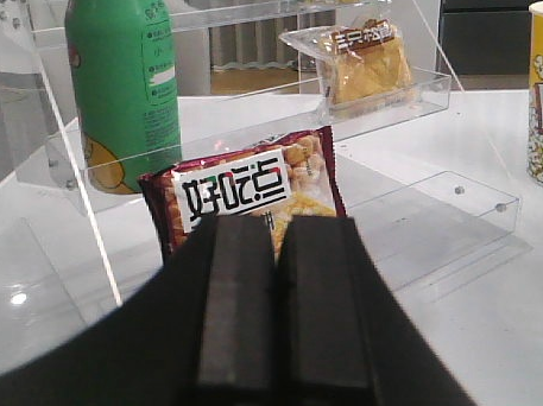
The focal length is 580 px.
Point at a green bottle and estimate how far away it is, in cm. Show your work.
Location: (120, 49)
Endpoints: (67, 34), (169, 19)
Size in the image = sqrt((169 - 67)**2 + (34 - 19)**2) = 103 px
Physical size ~ 6.2 cm
Depth = focal length * physical size / size in the image = 580 * 6.2 / 103 = 34.9 cm
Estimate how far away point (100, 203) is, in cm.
37.1
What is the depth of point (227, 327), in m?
0.079
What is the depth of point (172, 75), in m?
0.383
